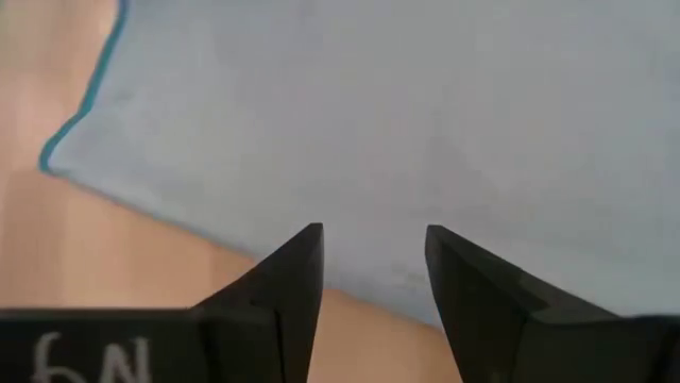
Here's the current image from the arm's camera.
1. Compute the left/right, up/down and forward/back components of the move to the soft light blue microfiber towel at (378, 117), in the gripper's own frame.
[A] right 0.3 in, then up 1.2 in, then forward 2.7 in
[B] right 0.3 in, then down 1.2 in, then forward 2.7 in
[A] right 0.3 in, then up 1.2 in, then forward 2.7 in
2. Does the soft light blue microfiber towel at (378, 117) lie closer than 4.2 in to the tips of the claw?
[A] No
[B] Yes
[B] Yes
